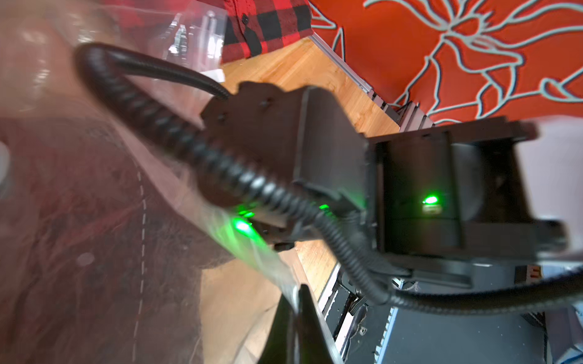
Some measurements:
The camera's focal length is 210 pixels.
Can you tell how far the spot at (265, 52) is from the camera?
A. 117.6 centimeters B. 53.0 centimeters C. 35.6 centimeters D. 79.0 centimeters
C.
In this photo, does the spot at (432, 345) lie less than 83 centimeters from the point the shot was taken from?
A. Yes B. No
A.
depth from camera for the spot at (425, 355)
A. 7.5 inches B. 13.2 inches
B.
